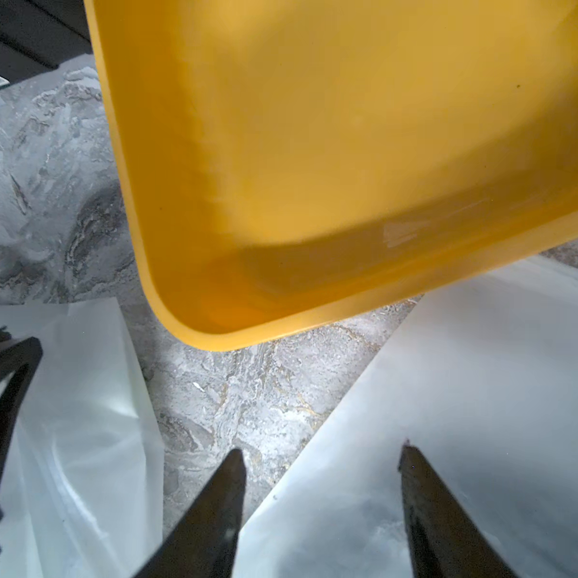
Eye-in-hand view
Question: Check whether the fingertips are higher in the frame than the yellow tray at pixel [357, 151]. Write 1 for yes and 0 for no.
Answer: 0

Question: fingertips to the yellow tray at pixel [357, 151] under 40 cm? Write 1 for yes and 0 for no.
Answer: 1

